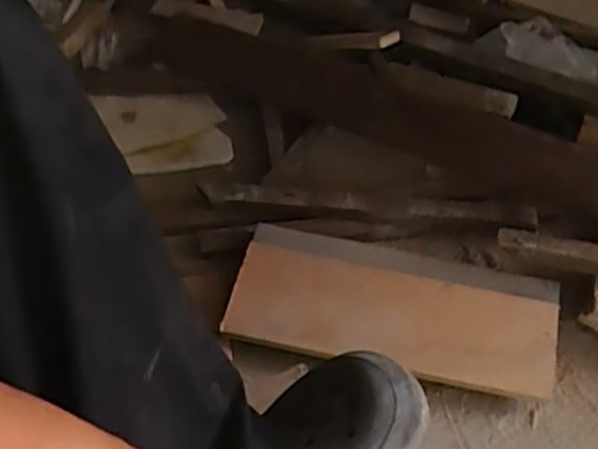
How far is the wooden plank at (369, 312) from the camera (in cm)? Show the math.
Endpoints: (235, 278), (557, 348)
True size: about 36.4 cm
Size in pixels = sqrt((557 - 235)^2 + (348 - 278)^2) = 330 px
Focal length: about 710 px
Depth = focal length * true size / size in pixels = 710 * 36.4 / 330 = 78.3 cm
